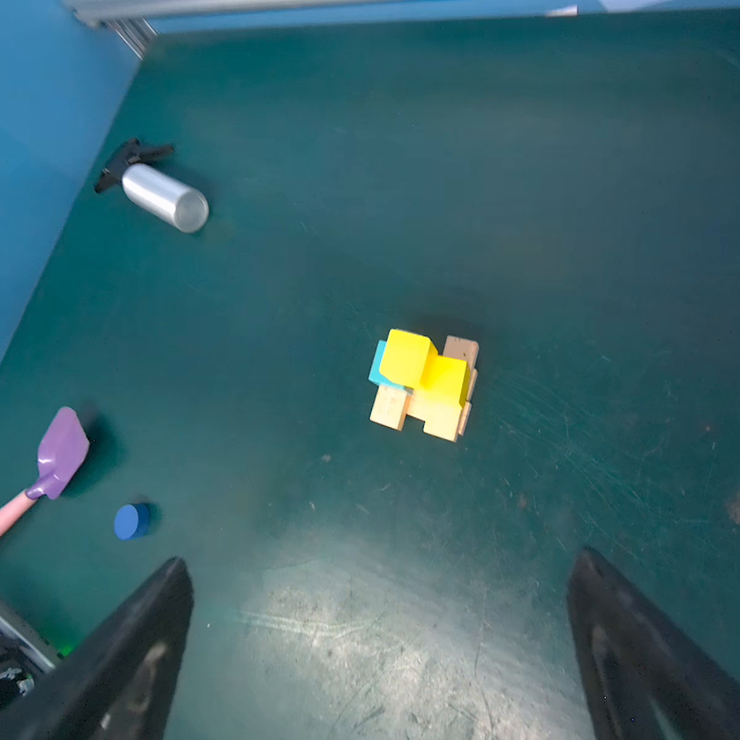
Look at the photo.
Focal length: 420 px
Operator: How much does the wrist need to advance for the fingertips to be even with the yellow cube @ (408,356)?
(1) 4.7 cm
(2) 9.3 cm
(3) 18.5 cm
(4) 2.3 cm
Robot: (3)
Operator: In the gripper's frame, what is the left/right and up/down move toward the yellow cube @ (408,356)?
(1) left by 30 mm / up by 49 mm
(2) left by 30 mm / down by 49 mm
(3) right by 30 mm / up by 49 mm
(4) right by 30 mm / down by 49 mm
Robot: (4)
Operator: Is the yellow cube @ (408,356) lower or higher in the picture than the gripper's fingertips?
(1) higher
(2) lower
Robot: (1)
